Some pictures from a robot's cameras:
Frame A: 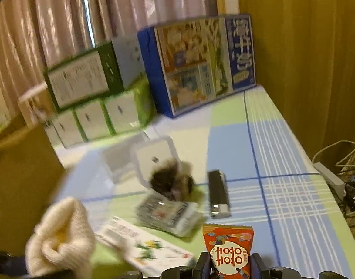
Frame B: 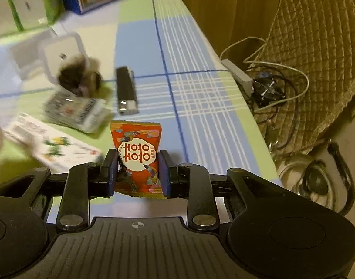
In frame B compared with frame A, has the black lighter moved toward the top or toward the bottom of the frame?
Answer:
toward the top
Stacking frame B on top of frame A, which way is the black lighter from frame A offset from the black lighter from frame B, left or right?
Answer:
right
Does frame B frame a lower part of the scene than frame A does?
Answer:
yes
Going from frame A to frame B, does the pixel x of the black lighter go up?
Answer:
no
